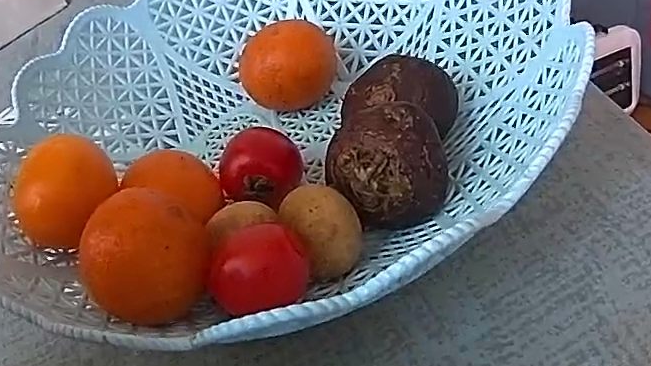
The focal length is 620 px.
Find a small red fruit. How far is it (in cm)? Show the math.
Position in the image: (258, 270)
Edges: (208, 279), (307, 256)
Size in pixels = sqrt((307 - 208)^2 + (279 - 256)^2) = 102 px
Physical size: about 2.7 cm
Distance = focal length * physical size / size in pixels = 620 * 2.7 / 102 = 16.4 cm
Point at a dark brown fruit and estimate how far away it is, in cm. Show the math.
Position in the image: (386, 166)
Edges: (372, 106), (399, 227)
Size in pixels = sqrt((399 - 372)^2 + (227 - 106)^2) = 124 px
Physical size: about 3.8 cm
Distance = focal length * physical size / size in pixels = 620 * 3.8 / 124 = 19.0 cm
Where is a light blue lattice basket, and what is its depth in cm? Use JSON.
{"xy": [141, 76], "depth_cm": 25.4}
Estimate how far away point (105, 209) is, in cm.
15.5
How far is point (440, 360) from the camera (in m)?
0.161
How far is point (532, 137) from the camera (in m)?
0.173
